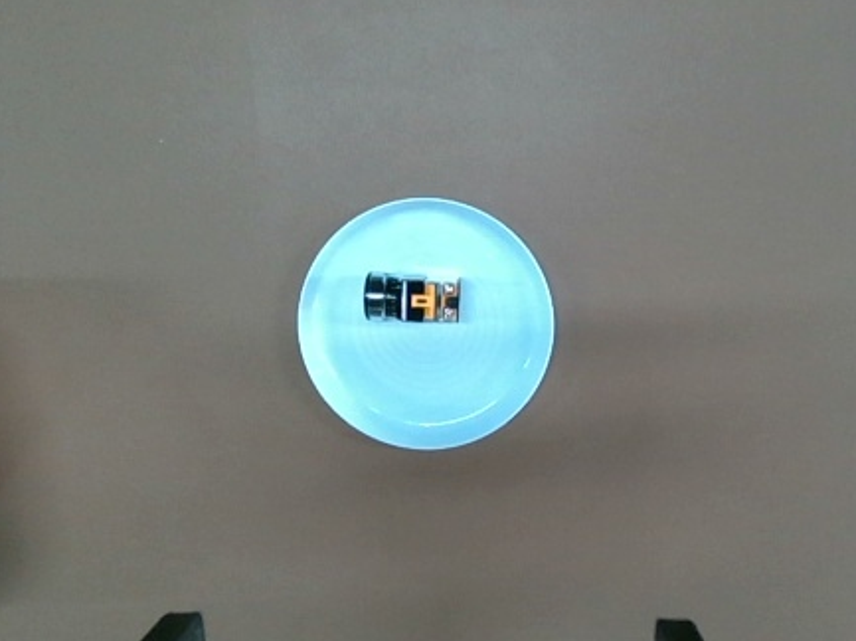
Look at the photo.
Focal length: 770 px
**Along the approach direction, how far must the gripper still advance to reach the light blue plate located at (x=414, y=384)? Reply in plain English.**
Depth-wise, along the approach, the light blue plate located at (x=414, y=384) lies in front of the fingers by 0.42 m.

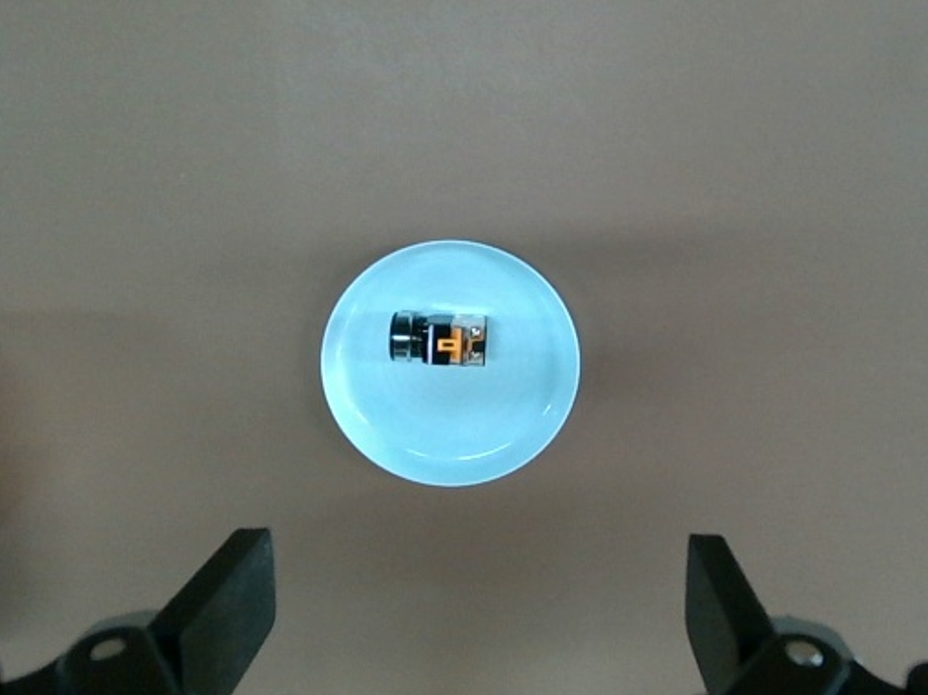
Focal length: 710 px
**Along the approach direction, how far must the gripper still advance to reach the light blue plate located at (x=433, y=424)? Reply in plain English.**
Depth-wise, along the approach, the light blue plate located at (x=433, y=424) lies in front of the fingers by 0.36 m.

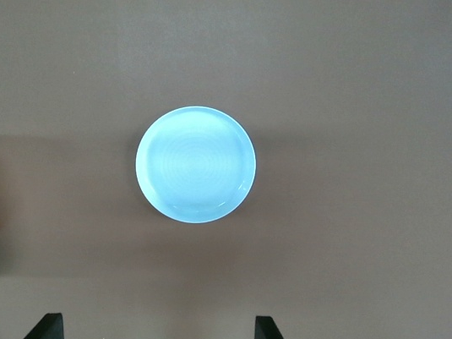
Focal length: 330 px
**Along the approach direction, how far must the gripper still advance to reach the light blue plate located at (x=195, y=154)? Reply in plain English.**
Depth-wise, along the approach, the light blue plate located at (x=195, y=154) lies in front of the fingers by 0.36 m.

